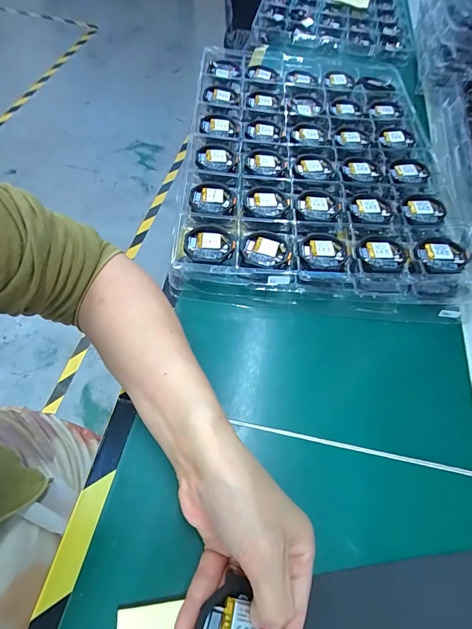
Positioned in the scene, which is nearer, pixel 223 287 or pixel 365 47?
pixel 223 287

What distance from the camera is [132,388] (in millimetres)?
249

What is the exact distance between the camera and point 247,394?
0.296 meters

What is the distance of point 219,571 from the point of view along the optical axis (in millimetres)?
197

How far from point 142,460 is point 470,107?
63.4 centimetres

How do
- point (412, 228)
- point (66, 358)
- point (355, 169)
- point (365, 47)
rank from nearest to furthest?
point (412, 228), point (355, 169), point (365, 47), point (66, 358)

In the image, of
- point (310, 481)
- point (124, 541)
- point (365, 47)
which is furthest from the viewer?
point (365, 47)

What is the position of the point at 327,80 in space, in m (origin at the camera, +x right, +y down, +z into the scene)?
(0.137, -0.349, 0.552)

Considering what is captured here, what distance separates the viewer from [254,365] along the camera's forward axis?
308mm

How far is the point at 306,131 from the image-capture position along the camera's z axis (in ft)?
1.576

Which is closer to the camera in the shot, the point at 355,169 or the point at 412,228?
the point at 412,228

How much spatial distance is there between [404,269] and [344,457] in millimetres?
189

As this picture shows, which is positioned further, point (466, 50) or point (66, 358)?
point (66, 358)

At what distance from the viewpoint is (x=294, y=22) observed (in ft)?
2.515

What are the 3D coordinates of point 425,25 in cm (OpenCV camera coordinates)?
(35.4, -53.8, 69.8)

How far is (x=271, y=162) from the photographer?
0.438 m

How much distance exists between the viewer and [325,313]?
1.118 ft

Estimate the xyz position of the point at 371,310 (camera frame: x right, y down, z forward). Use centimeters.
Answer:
(13.1, -0.3, 34.2)

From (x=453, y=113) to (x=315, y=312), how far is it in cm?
40.7

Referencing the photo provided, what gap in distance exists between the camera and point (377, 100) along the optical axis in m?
0.547

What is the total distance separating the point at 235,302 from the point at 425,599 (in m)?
0.265

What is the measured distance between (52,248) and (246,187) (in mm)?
240

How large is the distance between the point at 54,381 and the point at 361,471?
1.057 metres
